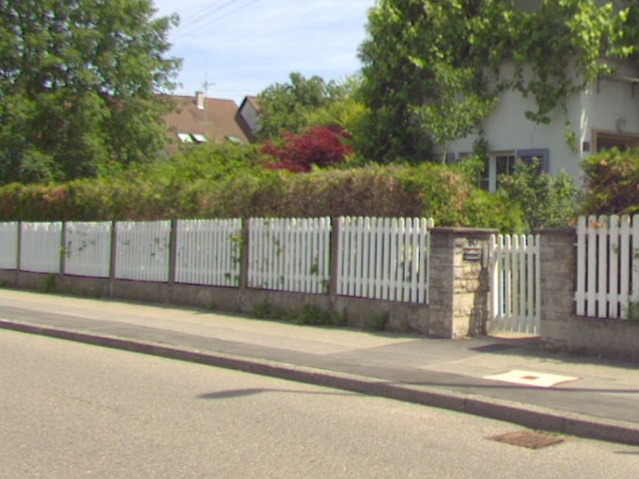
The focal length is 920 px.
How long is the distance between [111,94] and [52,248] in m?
26.3

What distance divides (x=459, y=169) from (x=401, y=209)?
204 cm

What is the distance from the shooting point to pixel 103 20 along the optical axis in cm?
4158

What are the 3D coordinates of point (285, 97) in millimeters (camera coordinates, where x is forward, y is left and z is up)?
(67601, 2241, 9903)

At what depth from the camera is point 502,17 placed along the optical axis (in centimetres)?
1512

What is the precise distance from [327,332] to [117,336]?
9.33ft

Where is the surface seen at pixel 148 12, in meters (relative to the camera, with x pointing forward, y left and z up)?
(42.30, 7.24, 9.68)

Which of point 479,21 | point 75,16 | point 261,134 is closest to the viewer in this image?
point 479,21

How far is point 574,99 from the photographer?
558 inches

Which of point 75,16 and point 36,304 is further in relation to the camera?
point 75,16

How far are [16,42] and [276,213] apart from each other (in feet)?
99.0

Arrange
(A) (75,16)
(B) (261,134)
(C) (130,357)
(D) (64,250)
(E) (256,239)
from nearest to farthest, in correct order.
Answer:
(C) (130,357)
(E) (256,239)
(D) (64,250)
(A) (75,16)
(B) (261,134)

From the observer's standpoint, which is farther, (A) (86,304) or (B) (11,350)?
(A) (86,304)

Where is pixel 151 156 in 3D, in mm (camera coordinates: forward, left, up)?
(46527, 7755, 3900)

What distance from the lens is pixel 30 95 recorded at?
42.4 metres

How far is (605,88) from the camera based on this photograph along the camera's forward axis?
1451cm

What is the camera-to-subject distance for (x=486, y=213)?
12.1m

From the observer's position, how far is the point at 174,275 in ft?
52.7

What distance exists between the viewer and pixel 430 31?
16984 millimetres

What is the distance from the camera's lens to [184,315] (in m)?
15.6

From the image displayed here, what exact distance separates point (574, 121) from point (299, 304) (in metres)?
5.17

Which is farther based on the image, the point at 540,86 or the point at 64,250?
the point at 64,250

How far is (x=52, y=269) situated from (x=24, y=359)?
8485 mm
